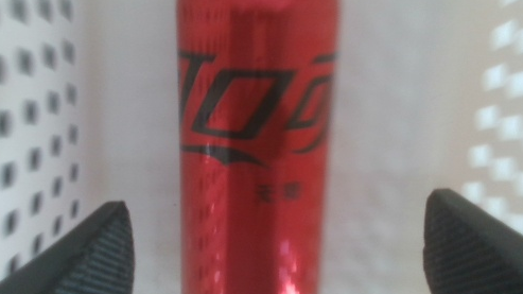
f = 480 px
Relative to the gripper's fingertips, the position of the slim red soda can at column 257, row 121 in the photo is higher.
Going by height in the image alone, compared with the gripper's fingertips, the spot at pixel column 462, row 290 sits lower.
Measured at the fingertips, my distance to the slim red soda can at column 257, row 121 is 5.2 cm.
